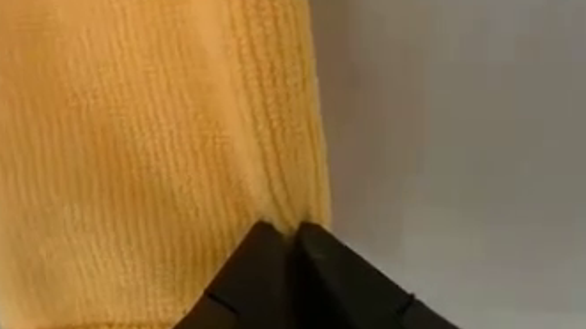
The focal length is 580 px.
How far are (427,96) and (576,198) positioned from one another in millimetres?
40

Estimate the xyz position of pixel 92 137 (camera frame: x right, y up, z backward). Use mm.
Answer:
(-47, 6, -130)

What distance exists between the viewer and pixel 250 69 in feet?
0.371

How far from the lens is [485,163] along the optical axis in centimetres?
13.6

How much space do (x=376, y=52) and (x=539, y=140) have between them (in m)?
0.041

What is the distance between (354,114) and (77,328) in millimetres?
85

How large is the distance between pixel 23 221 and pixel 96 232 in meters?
0.019

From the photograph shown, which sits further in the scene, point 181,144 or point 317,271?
point 181,144

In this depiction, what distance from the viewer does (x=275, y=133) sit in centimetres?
11.5

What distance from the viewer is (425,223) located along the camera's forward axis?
0.464 feet

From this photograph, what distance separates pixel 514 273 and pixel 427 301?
0.021 m

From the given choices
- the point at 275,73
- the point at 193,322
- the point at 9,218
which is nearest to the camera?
the point at 193,322

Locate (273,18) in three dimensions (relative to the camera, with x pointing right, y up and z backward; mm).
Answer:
(-4, 29, -112)

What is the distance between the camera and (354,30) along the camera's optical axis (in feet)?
0.432

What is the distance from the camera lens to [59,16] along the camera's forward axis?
5.03 inches

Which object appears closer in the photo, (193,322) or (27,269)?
(193,322)

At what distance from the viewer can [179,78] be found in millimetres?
124

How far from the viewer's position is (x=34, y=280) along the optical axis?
136 millimetres

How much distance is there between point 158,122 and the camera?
0.413ft

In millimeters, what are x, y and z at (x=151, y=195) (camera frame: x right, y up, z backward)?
(-33, -7, -129)

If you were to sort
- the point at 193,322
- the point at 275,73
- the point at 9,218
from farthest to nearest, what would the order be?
the point at 9,218
the point at 275,73
the point at 193,322

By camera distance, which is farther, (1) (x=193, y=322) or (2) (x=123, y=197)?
(2) (x=123, y=197)

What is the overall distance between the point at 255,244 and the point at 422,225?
0.060 m
